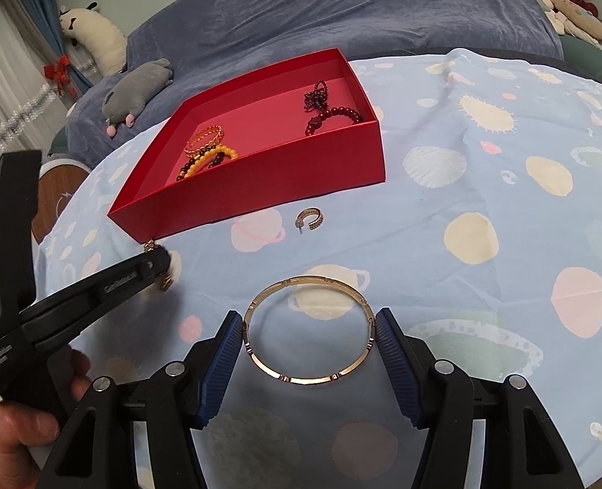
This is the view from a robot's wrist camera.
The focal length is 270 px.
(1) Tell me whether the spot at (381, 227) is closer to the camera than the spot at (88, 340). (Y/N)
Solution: Y.
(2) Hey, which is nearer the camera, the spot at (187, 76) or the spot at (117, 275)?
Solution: The spot at (117, 275).
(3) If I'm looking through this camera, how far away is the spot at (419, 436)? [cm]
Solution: Roughly 8.7 cm.
